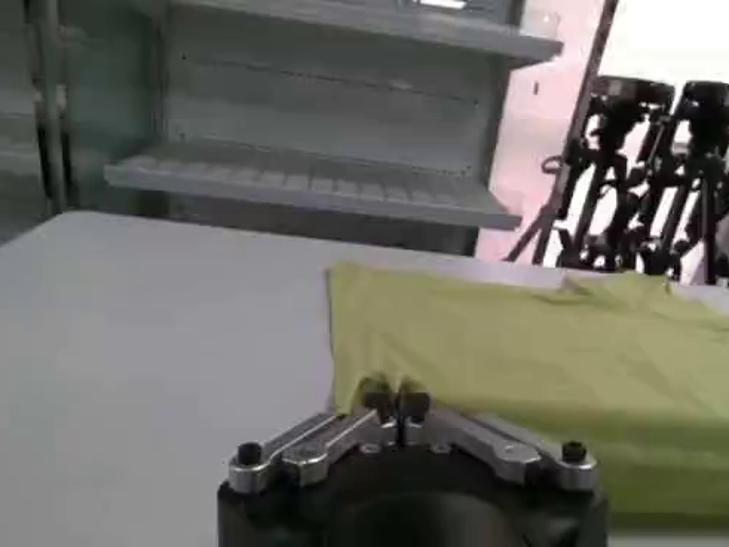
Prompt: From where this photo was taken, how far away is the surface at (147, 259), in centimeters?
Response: ~47.8 centimeters

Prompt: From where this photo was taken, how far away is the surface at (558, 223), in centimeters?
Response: ~133.0 centimeters

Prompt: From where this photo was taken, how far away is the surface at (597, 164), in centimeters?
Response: ~121.0 centimeters

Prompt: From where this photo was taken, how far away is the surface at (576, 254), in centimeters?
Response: ~122.8 centimeters

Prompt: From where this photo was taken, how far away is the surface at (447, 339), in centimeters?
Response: ~40.7 centimeters

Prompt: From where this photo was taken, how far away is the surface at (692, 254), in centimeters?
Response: ~147.9 centimeters

